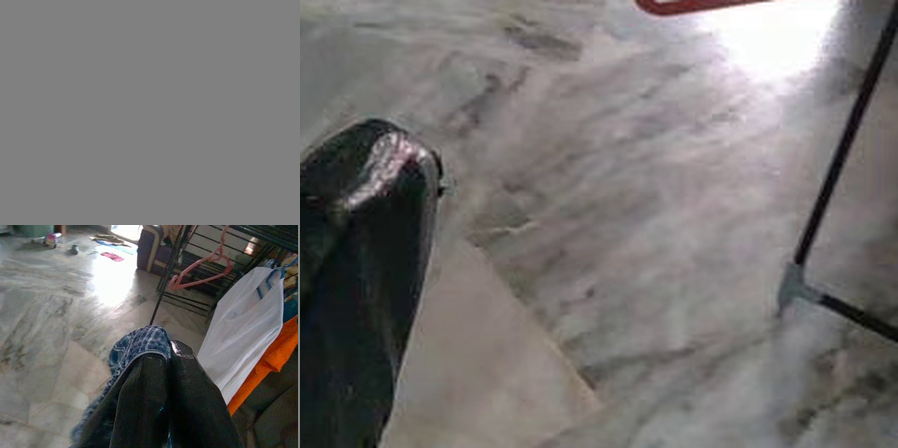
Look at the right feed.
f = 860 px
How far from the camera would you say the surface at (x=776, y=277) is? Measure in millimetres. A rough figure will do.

1170 mm.

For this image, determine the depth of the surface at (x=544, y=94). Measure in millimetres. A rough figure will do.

Approximately 1446 mm.

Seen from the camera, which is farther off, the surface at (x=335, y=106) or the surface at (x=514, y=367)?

The surface at (x=335, y=106) is farther.

